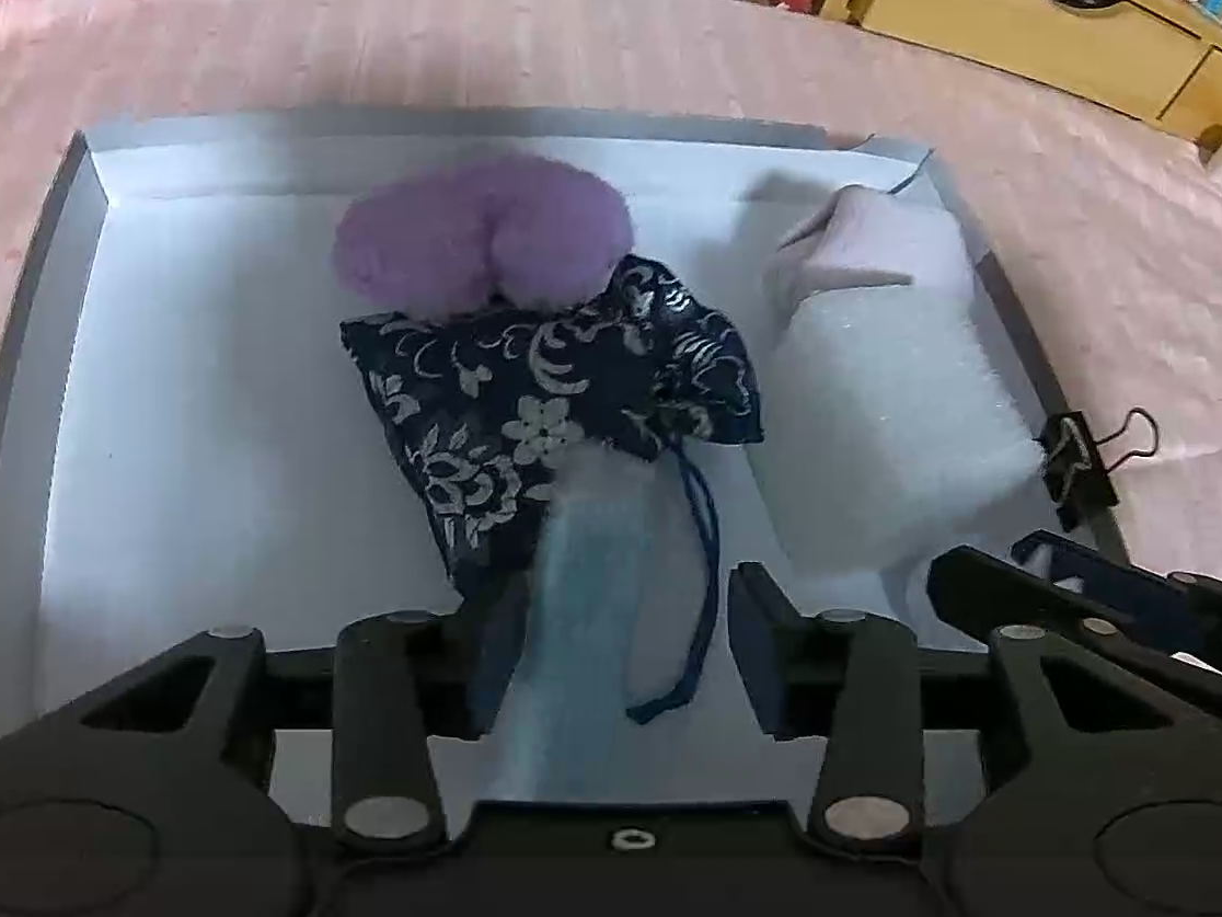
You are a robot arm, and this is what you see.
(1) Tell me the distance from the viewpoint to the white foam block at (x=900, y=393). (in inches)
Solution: It's about 7.0 in away.
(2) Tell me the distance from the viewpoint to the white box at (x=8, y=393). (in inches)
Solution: It's about 6.2 in away.
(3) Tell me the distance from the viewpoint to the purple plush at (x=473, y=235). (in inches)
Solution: It's about 7.9 in away.
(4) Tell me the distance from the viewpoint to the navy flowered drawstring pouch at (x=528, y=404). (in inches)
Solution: It's about 7.3 in away.
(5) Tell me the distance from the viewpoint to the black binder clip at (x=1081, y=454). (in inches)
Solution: It's about 8.7 in away.
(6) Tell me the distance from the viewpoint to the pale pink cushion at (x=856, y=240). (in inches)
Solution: It's about 8.4 in away.
